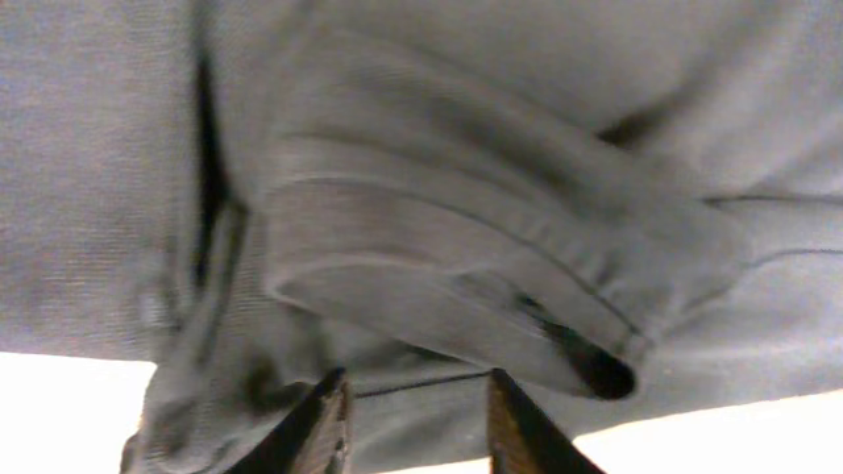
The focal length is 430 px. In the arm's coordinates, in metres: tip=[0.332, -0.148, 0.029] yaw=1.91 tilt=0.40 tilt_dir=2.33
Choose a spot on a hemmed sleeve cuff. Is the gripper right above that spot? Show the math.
Hemmed sleeve cuff: pixel (580, 303)
Where the gripper would land: (369, 307)
Offset right in the image ~ 0.086 m
Offset up in the image ~ -0.014 m
Image right, in the arm's axes = (cos(yaw), sin(yaw)) = (cos(1.91), sin(1.91)) = (-0.333, 0.943)
Image up, in the arm's axes = (-sin(yaw), cos(yaw)) = (-0.943, -0.333)
Move = offset right * image right + offset up * image up = 0.086 * (-0.333, 0.943) + (-0.014) * (-0.943, -0.333) = (-0.015, 0.086) m
New position = tip + move = (0.332, -0.148) + (-0.015, 0.086) = (0.317, -0.062) m
Distance to move = sqrt((-0.015)**2 + 0.086**2) = 0.087 m
Lined up (within 0.02 m)? 0.087 >= 0.02, so no
